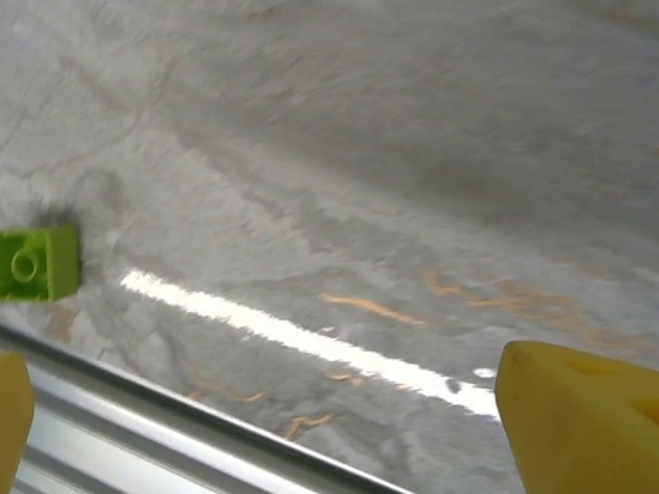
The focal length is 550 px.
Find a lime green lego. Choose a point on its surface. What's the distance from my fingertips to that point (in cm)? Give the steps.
Where the fingertips would meet: at (263, 374), depth ~ 9.3 cm
Lime green lego: at (34, 260), depth ~ 23.9 cm
Ahead = object depth - fingertip depth = 23.9 - 9.3 = 14.6 cm
Right of the fingertips ~ -9.8 cm
Down from the fingertips ~ 0.6 cm
Distance = sqrt(ahead**2 + right**2 + down**2) = sqrt(14.6**2 + (-9.8)**2 + 0.6**2) = 17.6 cm
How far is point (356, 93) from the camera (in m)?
0.218
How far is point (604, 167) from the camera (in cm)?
19.2
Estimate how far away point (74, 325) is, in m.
0.259
